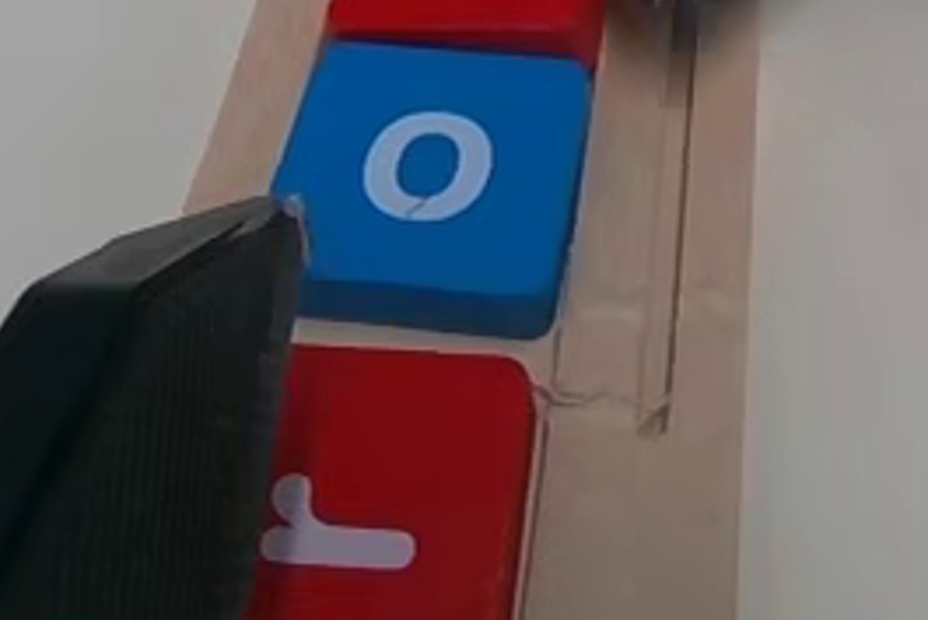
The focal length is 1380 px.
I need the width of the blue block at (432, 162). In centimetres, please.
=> 3.1 cm
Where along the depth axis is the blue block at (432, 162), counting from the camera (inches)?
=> 5.6 in
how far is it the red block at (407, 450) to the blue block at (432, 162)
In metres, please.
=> 0.032 m
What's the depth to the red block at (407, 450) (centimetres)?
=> 12.4 cm
